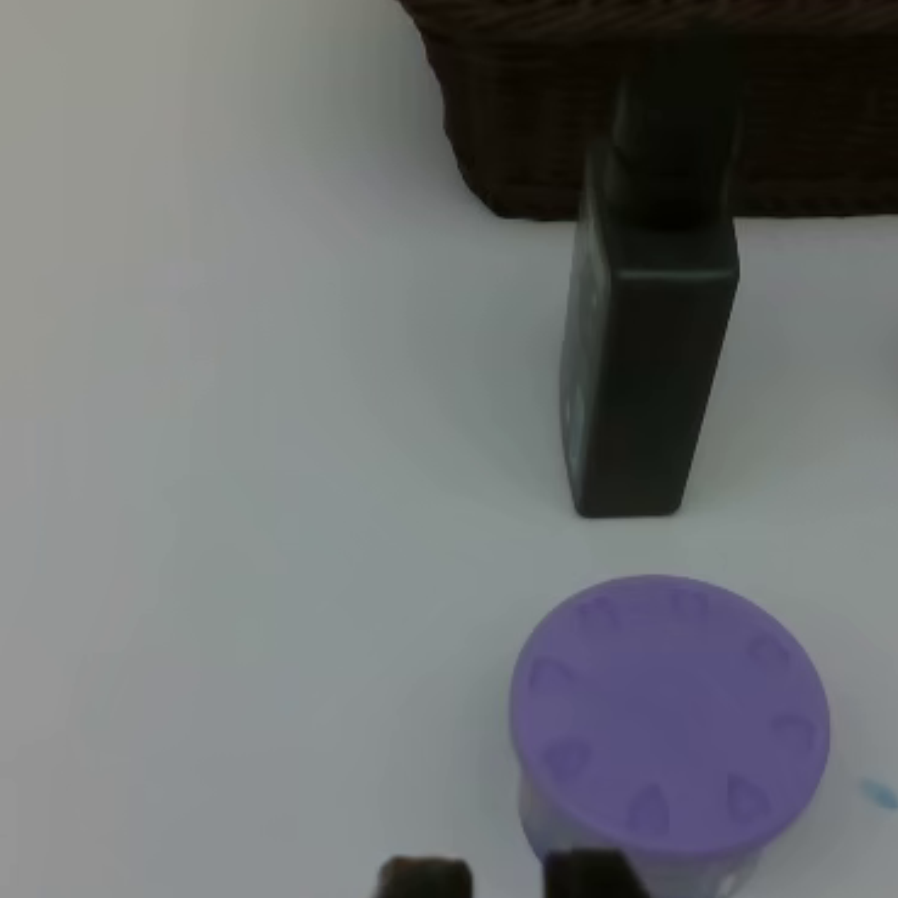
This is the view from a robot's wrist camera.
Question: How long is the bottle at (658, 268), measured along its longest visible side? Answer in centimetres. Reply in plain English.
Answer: Taking its longest dimension, the bottle at (658, 268) measures about 13.8 cm.

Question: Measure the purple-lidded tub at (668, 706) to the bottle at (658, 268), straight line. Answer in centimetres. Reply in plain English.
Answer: As the crow flies, the purple-lidded tub at (668, 706) to the bottle at (658, 268) is 10.9 cm.

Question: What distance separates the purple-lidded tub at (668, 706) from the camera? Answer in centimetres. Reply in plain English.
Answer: From the viewpoint of this photo, the purple-lidded tub at (668, 706) is 35.1 cm away.

